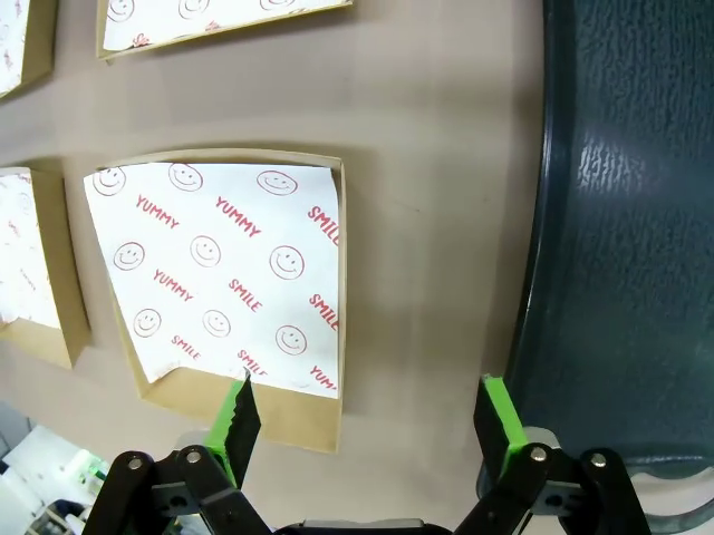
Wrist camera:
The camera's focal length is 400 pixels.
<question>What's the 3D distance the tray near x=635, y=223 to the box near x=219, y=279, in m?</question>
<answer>~0.203 m</answer>
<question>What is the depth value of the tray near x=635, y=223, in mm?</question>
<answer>~144 mm</answer>
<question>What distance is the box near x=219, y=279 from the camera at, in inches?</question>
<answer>~8.1 in</answer>
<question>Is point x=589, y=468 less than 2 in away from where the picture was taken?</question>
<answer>No</answer>
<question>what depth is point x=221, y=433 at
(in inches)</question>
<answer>~4.2 in</answer>
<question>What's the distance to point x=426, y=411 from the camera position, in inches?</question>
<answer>~8.1 in</answer>
